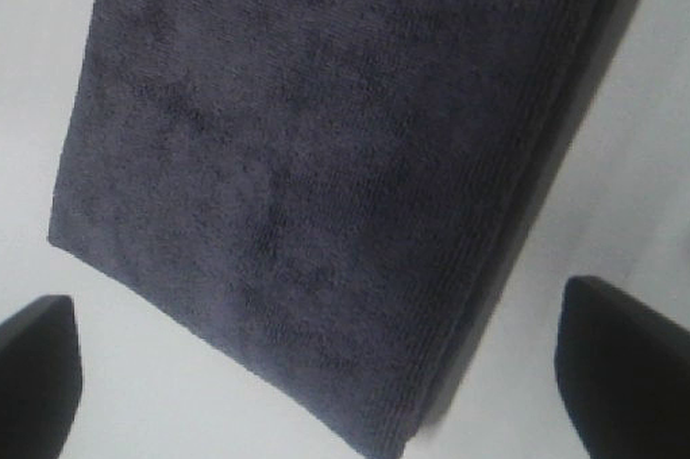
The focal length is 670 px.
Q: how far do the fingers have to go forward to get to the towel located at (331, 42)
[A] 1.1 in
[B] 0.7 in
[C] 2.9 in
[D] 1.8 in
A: C
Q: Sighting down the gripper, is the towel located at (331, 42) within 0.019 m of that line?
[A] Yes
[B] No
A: B
